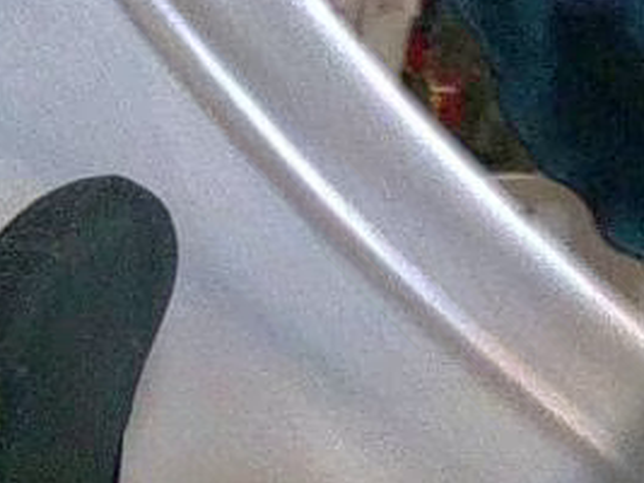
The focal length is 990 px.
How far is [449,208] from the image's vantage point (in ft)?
0.474

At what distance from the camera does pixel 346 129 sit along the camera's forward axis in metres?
0.140

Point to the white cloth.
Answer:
(252, 329)

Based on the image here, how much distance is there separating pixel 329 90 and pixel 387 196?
1.8 cm

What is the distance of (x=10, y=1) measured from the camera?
0.465 feet

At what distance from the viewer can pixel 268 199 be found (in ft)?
0.472

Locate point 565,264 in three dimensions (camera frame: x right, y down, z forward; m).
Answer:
(0.037, 0.003, 0.148)

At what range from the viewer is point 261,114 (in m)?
0.141

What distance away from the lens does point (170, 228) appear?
4.26 inches

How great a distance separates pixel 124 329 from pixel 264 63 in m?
0.057

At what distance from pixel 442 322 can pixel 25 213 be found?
74mm

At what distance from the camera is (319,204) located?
0.472 feet

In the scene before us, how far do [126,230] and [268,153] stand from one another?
0.050m

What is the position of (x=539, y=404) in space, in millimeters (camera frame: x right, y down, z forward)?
(33, 25, 150)

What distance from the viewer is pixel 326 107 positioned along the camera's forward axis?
13.9 cm
